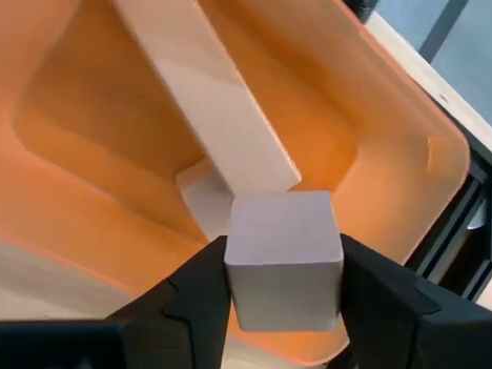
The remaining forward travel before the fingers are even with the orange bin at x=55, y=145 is 2.5 in.
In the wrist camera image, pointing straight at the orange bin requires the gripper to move up.
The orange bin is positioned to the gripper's left.
